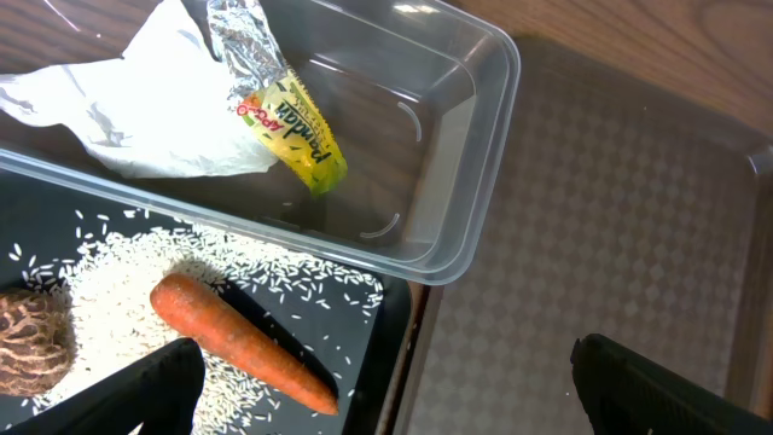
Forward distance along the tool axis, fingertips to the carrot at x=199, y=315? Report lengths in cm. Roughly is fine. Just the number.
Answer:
10
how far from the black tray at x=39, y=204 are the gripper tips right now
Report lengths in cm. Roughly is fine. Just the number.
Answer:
25
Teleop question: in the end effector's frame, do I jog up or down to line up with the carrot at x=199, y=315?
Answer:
down
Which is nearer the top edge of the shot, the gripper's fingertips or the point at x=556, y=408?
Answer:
the gripper's fingertips
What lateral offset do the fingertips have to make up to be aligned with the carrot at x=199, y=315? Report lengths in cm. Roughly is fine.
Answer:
left 11
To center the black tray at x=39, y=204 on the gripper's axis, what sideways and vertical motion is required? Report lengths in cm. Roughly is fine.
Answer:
left 21, then down 2
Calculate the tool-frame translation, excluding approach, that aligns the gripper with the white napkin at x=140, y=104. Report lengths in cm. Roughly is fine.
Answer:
left 15, then up 3
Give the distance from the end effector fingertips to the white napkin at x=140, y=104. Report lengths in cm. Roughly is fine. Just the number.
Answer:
23
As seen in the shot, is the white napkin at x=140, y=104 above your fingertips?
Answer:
yes
